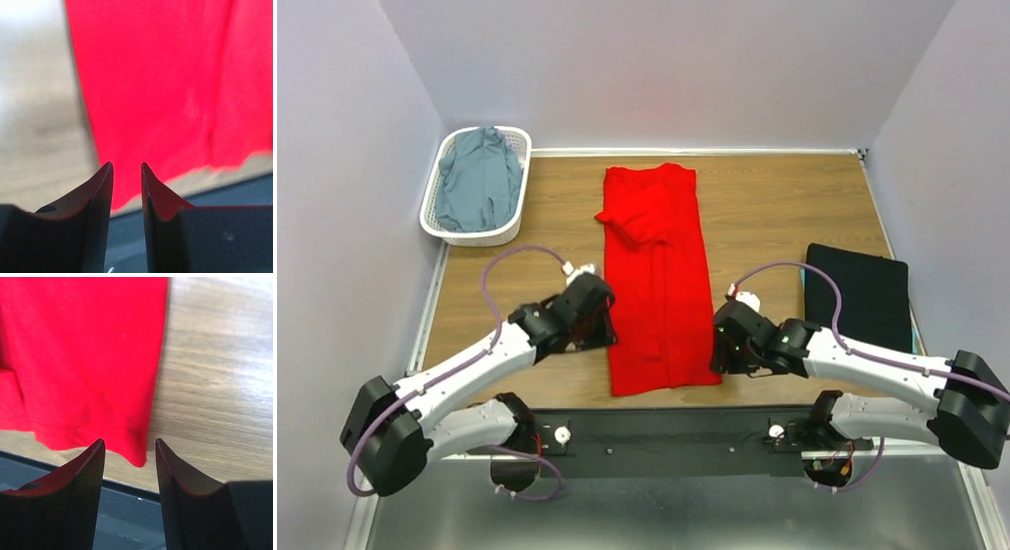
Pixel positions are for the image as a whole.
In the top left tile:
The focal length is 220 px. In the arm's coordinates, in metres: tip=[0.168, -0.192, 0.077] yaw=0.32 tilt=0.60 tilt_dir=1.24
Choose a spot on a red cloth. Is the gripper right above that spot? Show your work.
Red cloth: at (179, 85)
Where the gripper would land: (102, 134)
Offset right in the image ≈ 0.076 m
Offset up in the image ≈ 0.039 m
Image right, in the arm's axes = (cos(yaw), sin(yaw)) = (cos(0.32), sin(0.32)) = (0.949, 0.315)
Image up, in the arm's axes = (-sin(yaw), cos(yaw)) = (-0.315, 0.949)
Move = offset right · image right + offset up · image up = 0.076 · (0.949, 0.315) + 0.039 · (-0.315, 0.949) = (0.060, 0.061) m
Target = tip + move = (0.168, -0.192) + (0.060, 0.061) = (0.228, -0.131) m
Distance to move = √(0.060² + 0.061²) = 0.086 m
Lined up (within 0.02 m)? 0.086 ≥ 0.02, so no
